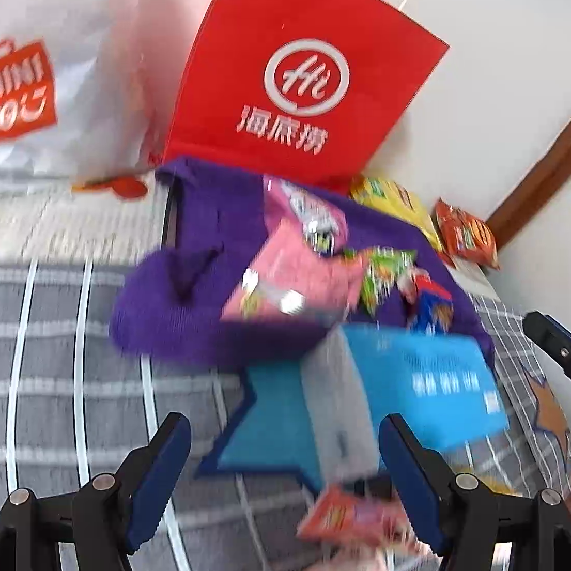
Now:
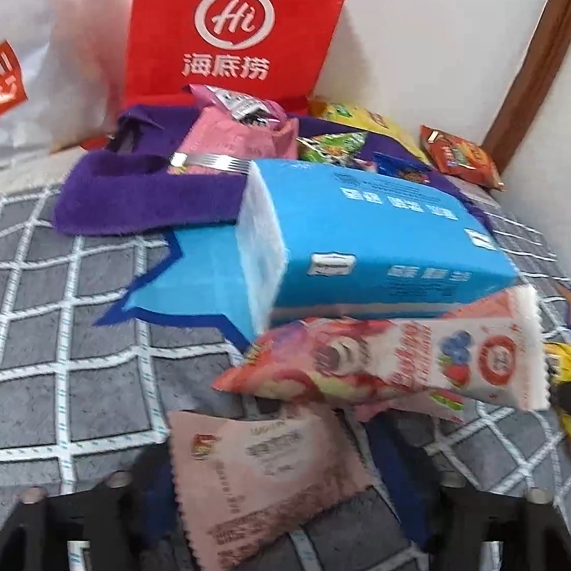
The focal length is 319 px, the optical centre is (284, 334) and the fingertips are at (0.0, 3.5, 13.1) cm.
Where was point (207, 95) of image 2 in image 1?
[282, 199]
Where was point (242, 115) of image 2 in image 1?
[311, 230]
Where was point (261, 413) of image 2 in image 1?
[332, 551]
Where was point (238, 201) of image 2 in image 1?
[310, 347]
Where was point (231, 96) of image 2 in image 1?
[305, 206]
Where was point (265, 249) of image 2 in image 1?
[349, 431]
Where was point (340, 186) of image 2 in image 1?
[410, 371]
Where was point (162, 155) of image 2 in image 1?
[217, 247]
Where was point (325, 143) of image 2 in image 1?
[376, 263]
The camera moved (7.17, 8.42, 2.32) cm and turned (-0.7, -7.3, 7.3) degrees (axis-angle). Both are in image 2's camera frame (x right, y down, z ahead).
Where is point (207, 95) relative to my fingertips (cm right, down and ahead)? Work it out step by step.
In image 1: (282, 199)
Lens distortion: too large to triangulate
Depth ~ 19.3 cm
Right of the camera ~ -6.0 cm
Down from the camera ~ -18.8 cm
From the fingertips = (right, down, depth) - fingertips = (-6.0, -18.8, 19.3) - (0.0, 3.5, 13.1) = (-6.0, -22.3, 6.2) cm
Between the fingers? no
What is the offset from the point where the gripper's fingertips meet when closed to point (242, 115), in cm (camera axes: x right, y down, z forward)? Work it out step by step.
In image 1: (311, 230)
Lens distortion: too large to triangulate
Depth ~ 19.9 cm
Right of the camera ~ -3.2 cm
Down from the camera ~ -16.7 cm
From the fingertips = (right, down, depth) - fingertips = (-3.2, -16.7, 19.9) - (0.0, 3.5, 13.1) = (-3.2, -20.2, 6.8) cm
Between the fingers? no
